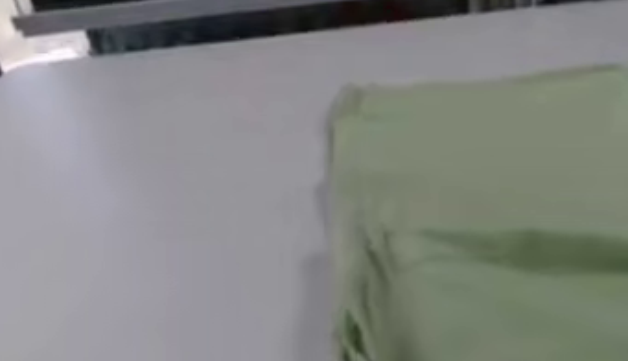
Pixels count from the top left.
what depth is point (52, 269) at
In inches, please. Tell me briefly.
In this image, the depth of point (52, 269) is roughly 15.5 inches.
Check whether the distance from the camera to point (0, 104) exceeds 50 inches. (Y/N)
N
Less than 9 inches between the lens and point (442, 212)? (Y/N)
N
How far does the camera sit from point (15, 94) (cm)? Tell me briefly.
Point (15, 94) lies at roughly 66.2 centimetres from the camera.
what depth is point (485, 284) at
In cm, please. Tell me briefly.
Point (485, 284) is at a depth of 29.7 centimetres.
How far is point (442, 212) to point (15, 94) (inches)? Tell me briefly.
Going straight from point (442, 212) to point (15, 94) covers 19.4 inches.
